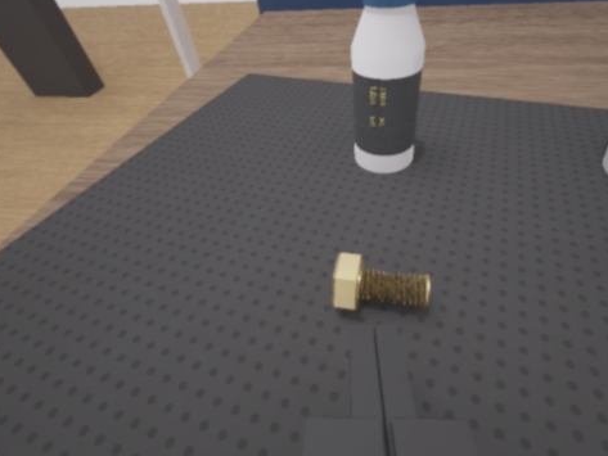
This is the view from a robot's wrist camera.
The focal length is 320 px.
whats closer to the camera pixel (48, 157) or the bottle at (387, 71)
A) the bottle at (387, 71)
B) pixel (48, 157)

A) the bottle at (387, 71)

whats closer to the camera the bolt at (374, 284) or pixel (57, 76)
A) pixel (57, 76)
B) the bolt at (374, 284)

B) the bolt at (374, 284)

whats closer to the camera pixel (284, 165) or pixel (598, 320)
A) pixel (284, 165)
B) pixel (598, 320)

B) pixel (598, 320)

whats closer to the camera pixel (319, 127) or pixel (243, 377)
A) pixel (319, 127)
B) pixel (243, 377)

B) pixel (243, 377)

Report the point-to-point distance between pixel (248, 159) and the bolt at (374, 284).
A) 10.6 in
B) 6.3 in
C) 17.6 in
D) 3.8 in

B) 6.3 in

